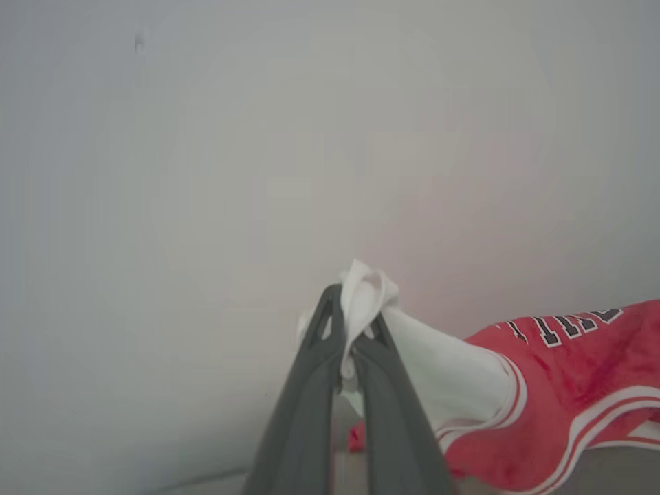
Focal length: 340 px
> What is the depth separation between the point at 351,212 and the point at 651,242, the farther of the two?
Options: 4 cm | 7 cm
4 cm
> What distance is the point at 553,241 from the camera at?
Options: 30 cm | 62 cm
30 cm
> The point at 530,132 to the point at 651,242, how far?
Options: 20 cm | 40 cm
20 cm
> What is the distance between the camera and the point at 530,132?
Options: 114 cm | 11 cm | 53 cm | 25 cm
25 cm
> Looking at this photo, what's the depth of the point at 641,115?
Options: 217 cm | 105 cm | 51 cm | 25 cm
25 cm
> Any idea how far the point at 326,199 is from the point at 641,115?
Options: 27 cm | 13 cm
27 cm
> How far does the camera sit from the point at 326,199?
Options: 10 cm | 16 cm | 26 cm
26 cm
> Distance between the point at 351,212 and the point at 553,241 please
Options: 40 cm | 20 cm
20 cm
